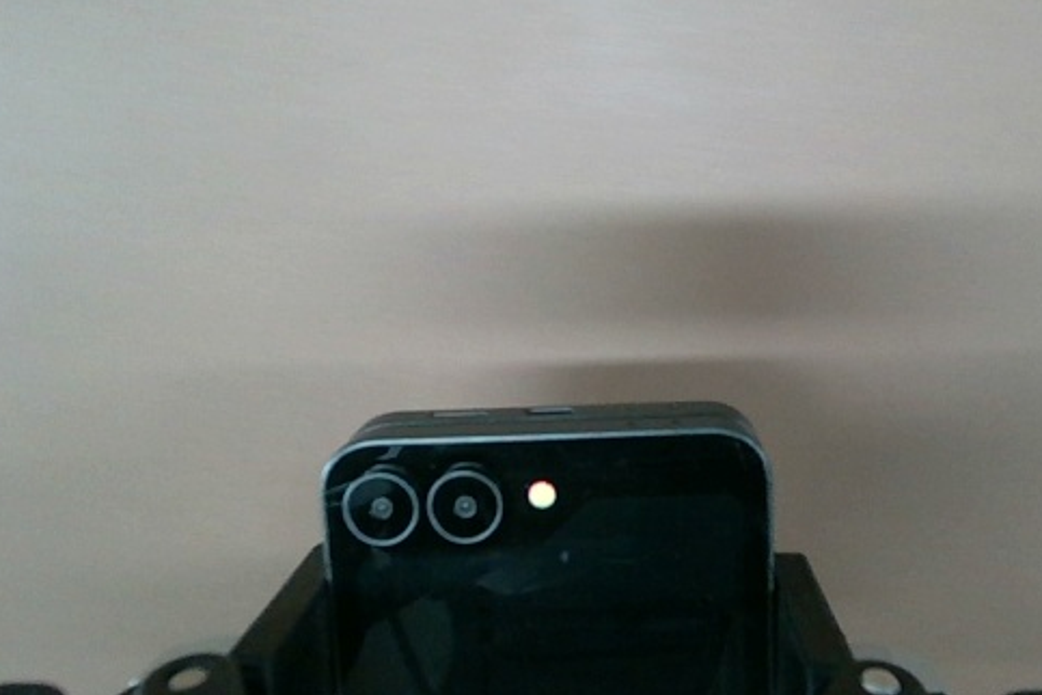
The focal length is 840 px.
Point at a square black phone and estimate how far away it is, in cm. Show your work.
Pixel: (551, 573)
Opposite edges: (331, 588), (773, 588)
Span in the image = 773 - 331 = 442 px
Actual span ~ 7.1 cm
Depth = focal length * actual span / span in the image = 840 * 7.1 / 442 = 13.5 cm
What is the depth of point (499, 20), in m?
0.22
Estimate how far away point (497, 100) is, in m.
0.22
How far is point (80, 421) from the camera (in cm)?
24.4
